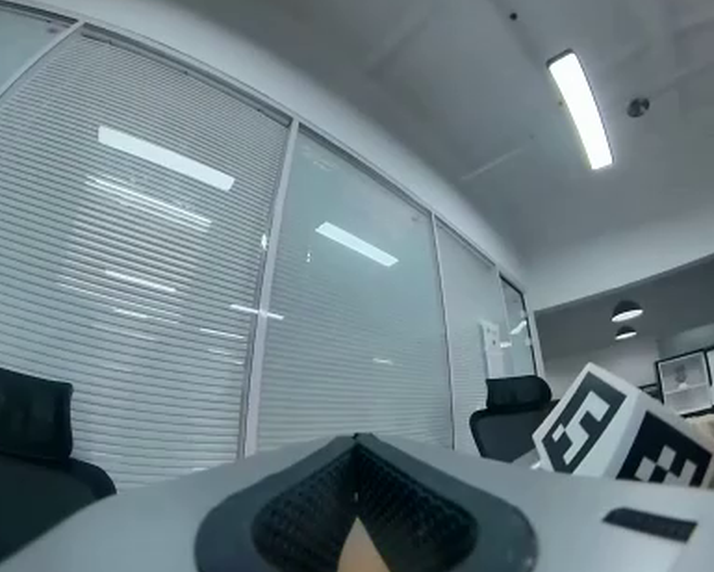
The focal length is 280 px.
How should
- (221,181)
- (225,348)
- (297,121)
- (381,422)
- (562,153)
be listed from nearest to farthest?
(225,348)
(221,181)
(381,422)
(297,121)
(562,153)

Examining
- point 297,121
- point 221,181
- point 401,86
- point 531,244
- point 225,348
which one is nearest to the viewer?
point 225,348

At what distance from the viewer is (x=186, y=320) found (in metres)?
0.68

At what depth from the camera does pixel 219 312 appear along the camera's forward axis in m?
0.75

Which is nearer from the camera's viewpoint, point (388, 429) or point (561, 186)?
point (388, 429)

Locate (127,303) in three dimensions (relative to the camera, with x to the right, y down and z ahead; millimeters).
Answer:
(-578, 43, 580)

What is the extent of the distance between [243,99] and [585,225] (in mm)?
3662

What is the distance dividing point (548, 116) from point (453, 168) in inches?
42.14

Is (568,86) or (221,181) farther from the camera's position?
(568,86)

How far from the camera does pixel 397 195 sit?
1.62m

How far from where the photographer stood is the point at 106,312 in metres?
0.54

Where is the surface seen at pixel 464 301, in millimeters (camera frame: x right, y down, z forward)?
(708, 103, 1780)

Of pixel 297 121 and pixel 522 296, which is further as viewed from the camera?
pixel 522 296

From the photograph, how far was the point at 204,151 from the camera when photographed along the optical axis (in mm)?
850

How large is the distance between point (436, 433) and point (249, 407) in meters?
0.92

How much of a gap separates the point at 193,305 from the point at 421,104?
2.46 meters

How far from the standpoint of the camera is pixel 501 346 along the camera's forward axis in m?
2.01

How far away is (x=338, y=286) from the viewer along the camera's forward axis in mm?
1084

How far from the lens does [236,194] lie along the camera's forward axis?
897 mm

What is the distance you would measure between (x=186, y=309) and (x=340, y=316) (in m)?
0.54

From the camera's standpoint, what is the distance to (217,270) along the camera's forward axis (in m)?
0.78

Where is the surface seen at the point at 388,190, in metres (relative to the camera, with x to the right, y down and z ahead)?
(0.185, -0.555, 1.572)

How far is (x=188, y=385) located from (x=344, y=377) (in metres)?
0.52
